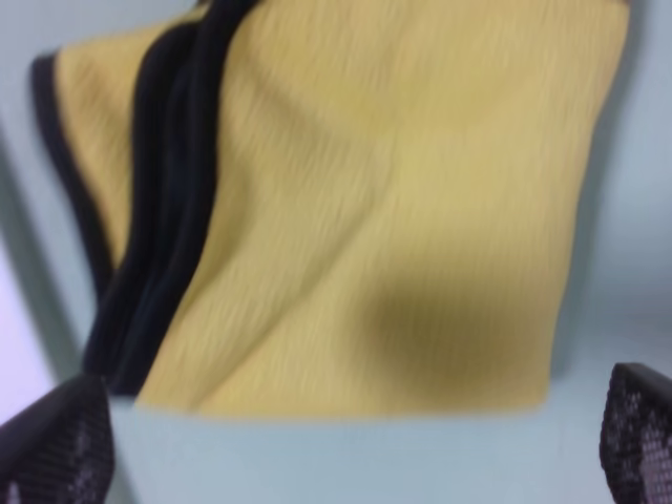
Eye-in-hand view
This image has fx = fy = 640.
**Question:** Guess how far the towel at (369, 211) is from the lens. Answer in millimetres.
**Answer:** 199 mm

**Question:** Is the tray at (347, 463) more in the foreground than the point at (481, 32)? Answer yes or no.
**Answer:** no

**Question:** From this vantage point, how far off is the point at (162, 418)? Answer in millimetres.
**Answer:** 243 mm

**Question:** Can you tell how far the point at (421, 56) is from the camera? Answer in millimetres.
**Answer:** 191 mm

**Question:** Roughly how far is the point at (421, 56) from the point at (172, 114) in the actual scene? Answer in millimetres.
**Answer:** 80 mm

